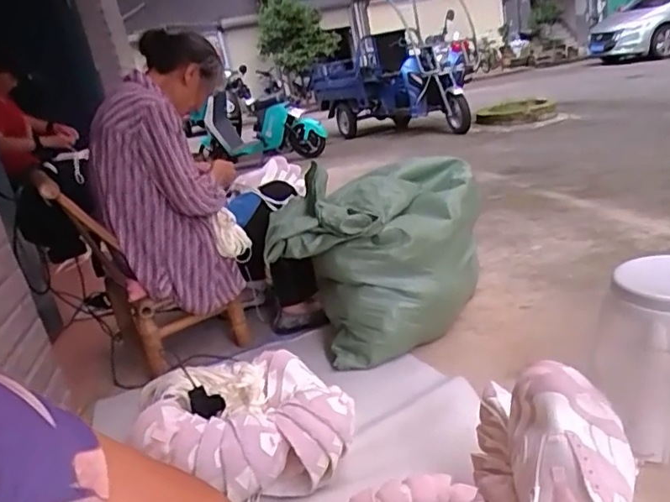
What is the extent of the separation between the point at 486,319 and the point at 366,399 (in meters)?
0.46

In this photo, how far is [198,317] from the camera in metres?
1.60

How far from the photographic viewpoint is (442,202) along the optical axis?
1.57 meters

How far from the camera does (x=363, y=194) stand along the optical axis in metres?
1.47

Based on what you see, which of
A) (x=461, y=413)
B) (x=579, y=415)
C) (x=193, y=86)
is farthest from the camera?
(x=193, y=86)

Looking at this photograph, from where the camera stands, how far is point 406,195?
1577 millimetres

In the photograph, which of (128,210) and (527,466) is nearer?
(527,466)

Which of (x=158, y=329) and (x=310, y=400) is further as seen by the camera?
(x=158, y=329)

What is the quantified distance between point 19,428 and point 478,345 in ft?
4.76

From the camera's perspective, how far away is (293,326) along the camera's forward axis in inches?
69.76

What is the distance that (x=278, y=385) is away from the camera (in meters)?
1.18

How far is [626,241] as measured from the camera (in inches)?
82.76

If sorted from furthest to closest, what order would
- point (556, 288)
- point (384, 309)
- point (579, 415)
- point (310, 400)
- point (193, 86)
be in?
point (556, 288)
point (193, 86)
point (384, 309)
point (310, 400)
point (579, 415)

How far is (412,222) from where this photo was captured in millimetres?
1449

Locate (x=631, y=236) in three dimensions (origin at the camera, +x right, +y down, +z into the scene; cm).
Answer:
(115.5, -5.7, 214.2)

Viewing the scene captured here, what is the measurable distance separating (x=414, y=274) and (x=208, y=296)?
0.57 meters

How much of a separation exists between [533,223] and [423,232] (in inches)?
46.87

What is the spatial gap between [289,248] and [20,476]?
1203 mm

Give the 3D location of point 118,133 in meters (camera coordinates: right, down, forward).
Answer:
(-0.511, -0.278, 1.389)

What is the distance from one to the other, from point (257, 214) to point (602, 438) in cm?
119.1

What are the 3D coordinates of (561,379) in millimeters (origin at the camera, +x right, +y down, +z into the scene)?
(310, 176, 758)

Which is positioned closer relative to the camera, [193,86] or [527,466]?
[527,466]

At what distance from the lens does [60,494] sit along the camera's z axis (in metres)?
0.21
